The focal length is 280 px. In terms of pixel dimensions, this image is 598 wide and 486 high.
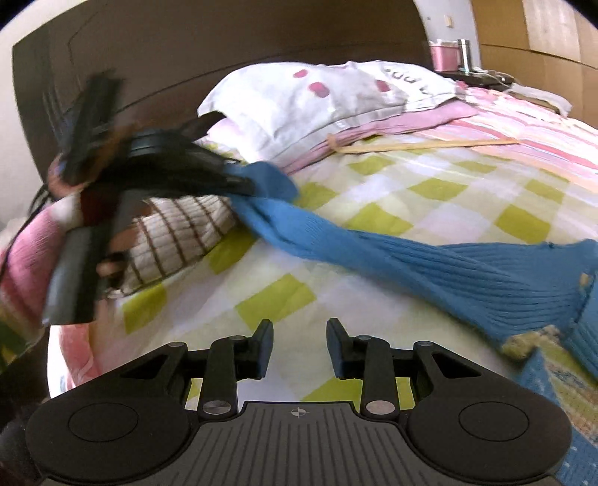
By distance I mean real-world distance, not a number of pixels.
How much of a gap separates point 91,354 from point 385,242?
0.282 m

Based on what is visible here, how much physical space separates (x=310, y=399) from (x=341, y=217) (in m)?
0.178

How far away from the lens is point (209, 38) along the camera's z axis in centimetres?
55.9

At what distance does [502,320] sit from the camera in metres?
0.138

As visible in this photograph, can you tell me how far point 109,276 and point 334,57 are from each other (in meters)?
0.951

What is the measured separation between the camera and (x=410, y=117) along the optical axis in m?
0.516

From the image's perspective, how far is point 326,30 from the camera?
70.8 centimetres

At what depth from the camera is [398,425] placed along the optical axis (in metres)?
0.049

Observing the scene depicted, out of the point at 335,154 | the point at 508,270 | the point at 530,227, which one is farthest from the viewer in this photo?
the point at 335,154

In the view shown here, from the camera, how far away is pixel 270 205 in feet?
0.789

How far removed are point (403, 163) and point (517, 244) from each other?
22.1 cm

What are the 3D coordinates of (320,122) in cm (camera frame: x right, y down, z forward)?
(3.4, -22.2, 41.7)

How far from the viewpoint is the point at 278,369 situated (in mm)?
168

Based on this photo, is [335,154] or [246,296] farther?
[335,154]

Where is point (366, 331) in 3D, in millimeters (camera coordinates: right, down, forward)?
(43, 47, 173)

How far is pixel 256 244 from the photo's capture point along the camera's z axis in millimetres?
282

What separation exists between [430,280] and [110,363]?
0.912ft

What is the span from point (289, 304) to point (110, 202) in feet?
0.496

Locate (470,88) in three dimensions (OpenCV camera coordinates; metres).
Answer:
(0.727, -0.722, 0.855)

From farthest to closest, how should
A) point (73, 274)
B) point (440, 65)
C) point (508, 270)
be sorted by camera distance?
point (440, 65) → point (508, 270) → point (73, 274)

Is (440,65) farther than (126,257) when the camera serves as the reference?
Yes

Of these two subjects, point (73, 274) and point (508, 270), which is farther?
point (508, 270)

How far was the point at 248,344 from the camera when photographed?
9.5 centimetres
